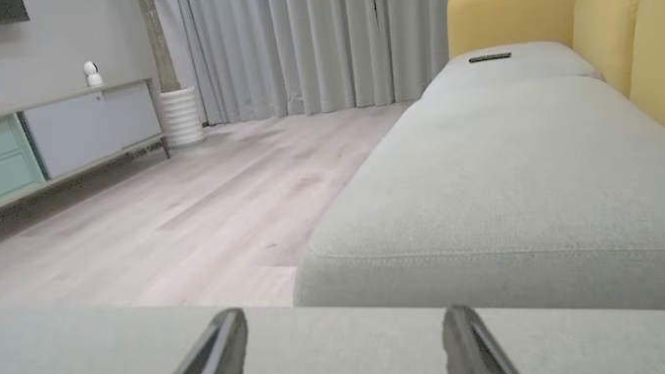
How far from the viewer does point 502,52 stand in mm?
2134

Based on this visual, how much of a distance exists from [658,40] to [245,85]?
11.140 feet

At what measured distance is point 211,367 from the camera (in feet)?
0.282

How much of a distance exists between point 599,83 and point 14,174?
7.438 feet

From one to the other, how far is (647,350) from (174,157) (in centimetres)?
319.8

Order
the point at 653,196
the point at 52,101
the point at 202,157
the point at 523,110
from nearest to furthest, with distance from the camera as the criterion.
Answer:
the point at 653,196, the point at 523,110, the point at 52,101, the point at 202,157

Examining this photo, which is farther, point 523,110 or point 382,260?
point 523,110

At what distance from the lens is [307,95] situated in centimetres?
402.4

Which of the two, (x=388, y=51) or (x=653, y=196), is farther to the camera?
(x=388, y=51)

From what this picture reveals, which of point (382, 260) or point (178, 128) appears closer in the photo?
point (382, 260)

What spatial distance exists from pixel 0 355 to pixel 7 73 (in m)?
2.674

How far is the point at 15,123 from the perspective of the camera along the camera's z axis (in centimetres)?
222.3

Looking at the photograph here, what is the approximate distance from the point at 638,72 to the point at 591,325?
1.170m

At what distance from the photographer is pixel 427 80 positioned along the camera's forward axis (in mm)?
3730

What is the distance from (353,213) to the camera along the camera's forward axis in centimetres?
67.8

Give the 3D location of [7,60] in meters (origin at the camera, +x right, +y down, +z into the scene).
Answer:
(-1.653, -0.634, 2.626)

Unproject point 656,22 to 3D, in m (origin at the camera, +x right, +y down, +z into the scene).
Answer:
(0.725, -0.365, 1.150)

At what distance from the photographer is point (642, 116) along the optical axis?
3.013 ft

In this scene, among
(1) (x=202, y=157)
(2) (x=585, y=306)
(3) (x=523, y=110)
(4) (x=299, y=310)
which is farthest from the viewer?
(1) (x=202, y=157)

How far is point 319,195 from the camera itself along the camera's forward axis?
1.965 meters

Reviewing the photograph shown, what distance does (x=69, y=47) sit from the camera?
3.023 meters

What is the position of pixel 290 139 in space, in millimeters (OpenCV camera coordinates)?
(-262, -289, 3173)

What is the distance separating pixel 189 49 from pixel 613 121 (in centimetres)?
384.8
